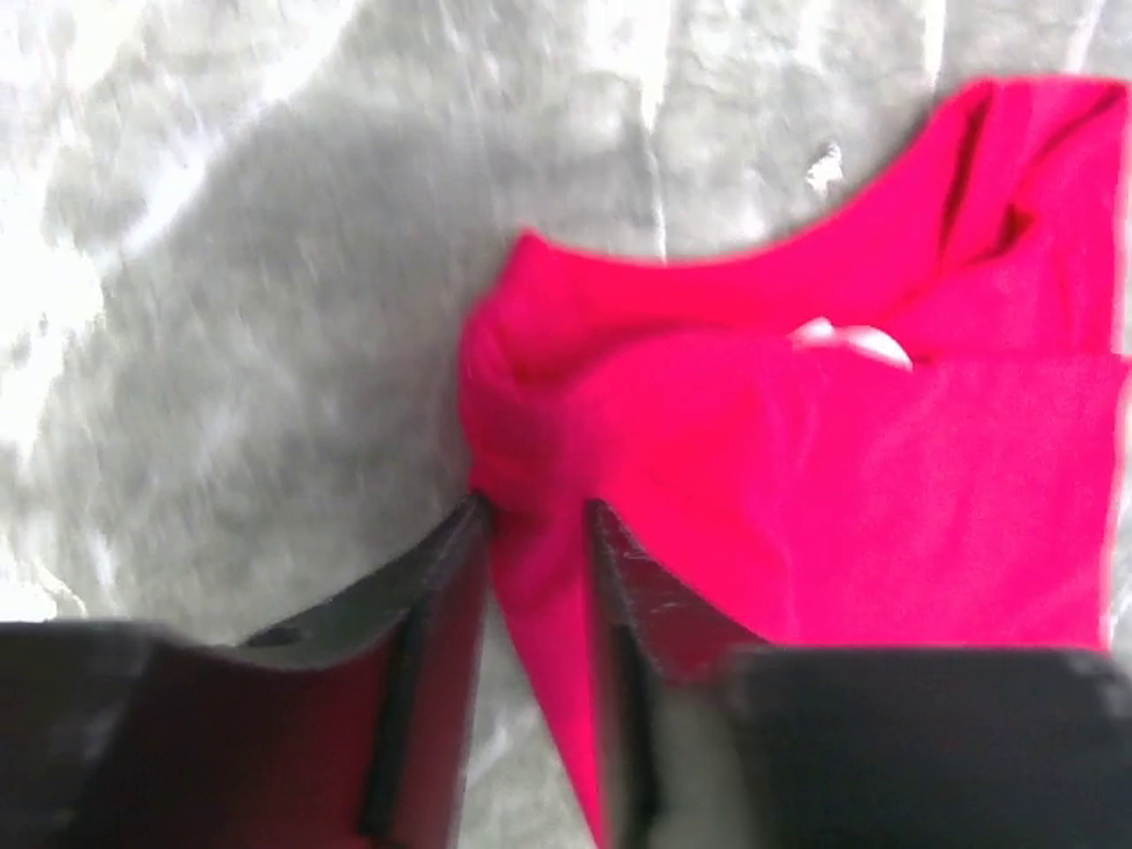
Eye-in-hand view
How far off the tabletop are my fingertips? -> 16 millimeters
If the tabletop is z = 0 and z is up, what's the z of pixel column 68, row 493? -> 0 millimeters
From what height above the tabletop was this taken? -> 144 millimeters
